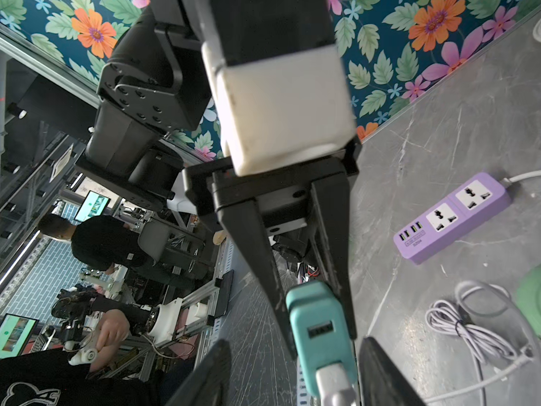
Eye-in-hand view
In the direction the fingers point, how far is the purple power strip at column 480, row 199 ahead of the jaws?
25.4 cm forward.
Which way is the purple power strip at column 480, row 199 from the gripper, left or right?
Right.
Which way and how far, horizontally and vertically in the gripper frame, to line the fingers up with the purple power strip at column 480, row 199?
26.8 cm right; 5.0 cm down.
